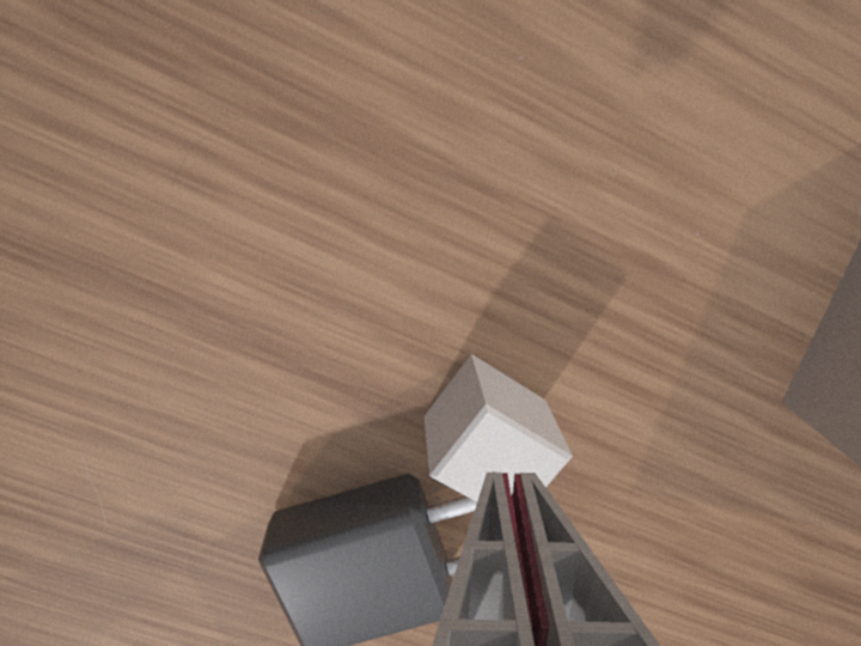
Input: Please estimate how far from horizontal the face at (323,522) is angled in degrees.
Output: 90 deg
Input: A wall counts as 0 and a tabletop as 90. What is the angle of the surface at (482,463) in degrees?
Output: 90 deg
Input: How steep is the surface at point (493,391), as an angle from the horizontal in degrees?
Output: 90 deg
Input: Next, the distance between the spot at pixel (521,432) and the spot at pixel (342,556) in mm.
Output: 59 mm
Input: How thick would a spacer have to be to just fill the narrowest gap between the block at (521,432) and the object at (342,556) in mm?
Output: 7 mm
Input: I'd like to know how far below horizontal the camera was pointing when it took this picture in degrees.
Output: 69 deg
